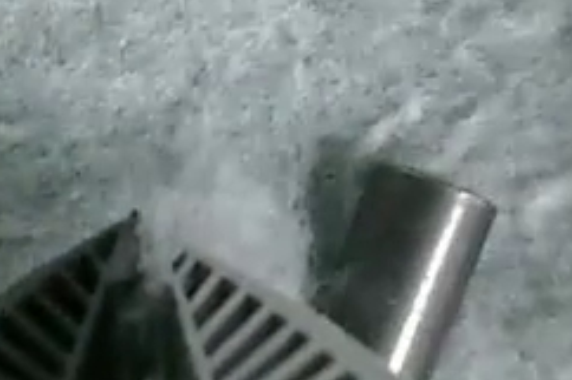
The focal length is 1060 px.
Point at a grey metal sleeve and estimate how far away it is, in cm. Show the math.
Location: (410, 274)
Edges: (341, 249), (464, 296)
Size in the image = sqrt((464 - 341)^2 + (296 - 249)^2) = 132 px
True size ≈ 1.7 cm
Distance = focal length * true size / size in the image = 1060 * 1.7 / 132 = 13.7 cm
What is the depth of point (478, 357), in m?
0.152
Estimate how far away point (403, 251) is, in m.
0.141
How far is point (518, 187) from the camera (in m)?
0.155
